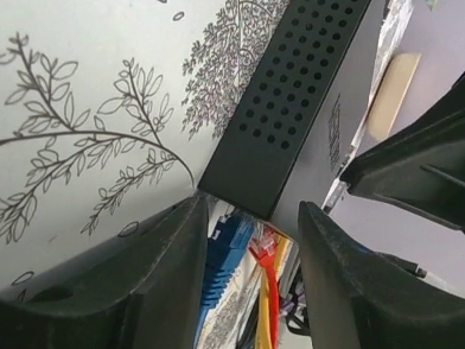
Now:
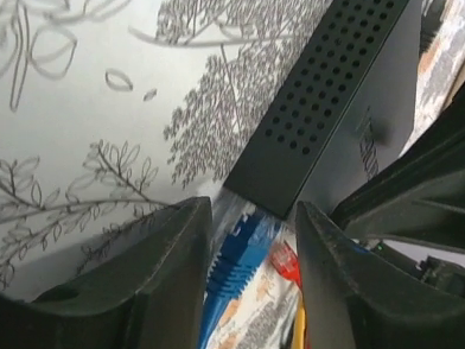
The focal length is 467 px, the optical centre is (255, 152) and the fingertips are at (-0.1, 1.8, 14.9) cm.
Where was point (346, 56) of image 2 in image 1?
[326, 28]
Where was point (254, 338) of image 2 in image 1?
[218, 333]
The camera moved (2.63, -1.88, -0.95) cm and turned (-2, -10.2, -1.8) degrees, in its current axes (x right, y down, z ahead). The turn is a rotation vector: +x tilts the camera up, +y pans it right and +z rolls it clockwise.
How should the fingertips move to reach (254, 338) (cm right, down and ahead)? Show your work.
In image 1: (218, 333)
Lens distortion: small
With the camera's turn undone = (218, 333) rotated by (2, 10.2, 1.8) degrees = (296, 315)
Shift in x = 296 - 254 = 42 px
Pixels from centre = 296 - 255 = 41 px
Depth = (focal length * move right - pixels from centre * move ahead) / shift = (467 * 2.63 - 41 * (-0.95)) / 42 = (1228.21 - (-38.95)) / 42 = 1267.16 / 42 = 30.2 cm
Right of the camera = (x - centre x) * depth / focal length = (254 - 255) * 30.2 / 467 = -0.1 cm
Down from the camera = (y - centre y) * depth / focal length = (338 - 152) * 30.2 / 467 = 12.0 cm
Offset = (right, down, depth) - fingertips = (-0.1, 12.0, 30.2) - (-0.1, 1.8, 14.9) = (0.0, 10.2, 15.3) cm
If I closed now, would that point be between the fingertips? no
